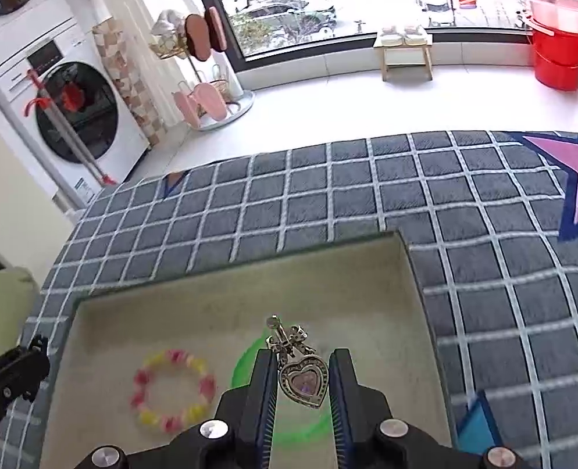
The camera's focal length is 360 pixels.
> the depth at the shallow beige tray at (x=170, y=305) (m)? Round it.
0.27 m
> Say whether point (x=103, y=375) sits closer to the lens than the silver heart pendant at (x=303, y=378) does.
no
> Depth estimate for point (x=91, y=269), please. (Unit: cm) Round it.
37 cm
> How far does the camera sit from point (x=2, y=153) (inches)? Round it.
31 in
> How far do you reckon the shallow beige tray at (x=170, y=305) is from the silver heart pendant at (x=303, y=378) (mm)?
182 mm
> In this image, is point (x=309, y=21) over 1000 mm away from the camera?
yes
